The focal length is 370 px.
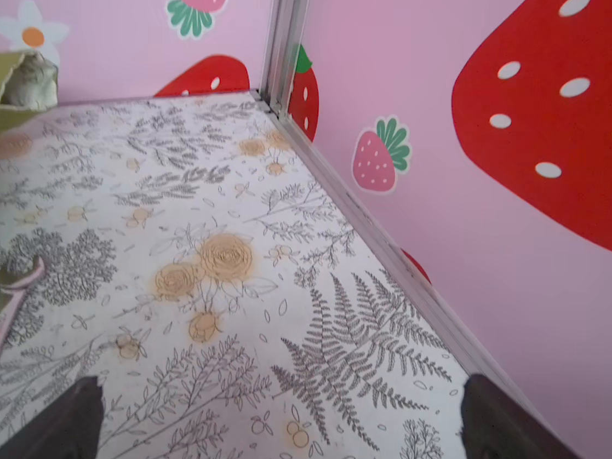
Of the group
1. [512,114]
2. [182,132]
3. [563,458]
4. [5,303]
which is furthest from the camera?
[182,132]

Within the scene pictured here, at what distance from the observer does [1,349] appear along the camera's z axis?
0.669 feet

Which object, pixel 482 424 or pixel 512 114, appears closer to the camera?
pixel 482 424

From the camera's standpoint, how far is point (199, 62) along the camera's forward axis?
0.439 m

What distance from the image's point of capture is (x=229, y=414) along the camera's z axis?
0.704ft

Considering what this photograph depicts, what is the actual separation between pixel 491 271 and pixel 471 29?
174 mm

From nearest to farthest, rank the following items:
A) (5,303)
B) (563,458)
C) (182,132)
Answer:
(563,458) < (5,303) < (182,132)

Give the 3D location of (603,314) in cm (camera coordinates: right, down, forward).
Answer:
(18.4, 4.8, 25.0)

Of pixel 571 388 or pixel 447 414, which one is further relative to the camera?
pixel 571 388

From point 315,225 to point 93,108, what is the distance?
0.864 ft

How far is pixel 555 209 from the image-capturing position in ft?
0.836

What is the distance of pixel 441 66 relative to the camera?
29.6cm

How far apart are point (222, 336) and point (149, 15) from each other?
0.334 metres

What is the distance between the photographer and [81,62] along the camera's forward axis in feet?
1.213

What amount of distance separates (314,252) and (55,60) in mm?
330

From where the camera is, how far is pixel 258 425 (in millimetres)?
215

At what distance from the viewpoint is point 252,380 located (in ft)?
0.754

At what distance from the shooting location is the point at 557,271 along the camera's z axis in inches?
10.44

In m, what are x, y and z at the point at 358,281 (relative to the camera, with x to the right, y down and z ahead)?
(0.039, 0.037, 0.298)

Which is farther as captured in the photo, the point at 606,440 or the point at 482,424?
the point at 606,440

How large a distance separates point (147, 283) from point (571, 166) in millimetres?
285

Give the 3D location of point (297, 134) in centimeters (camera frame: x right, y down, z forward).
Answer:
(-1.2, -11.4, 45.6)

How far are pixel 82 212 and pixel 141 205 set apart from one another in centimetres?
4.3
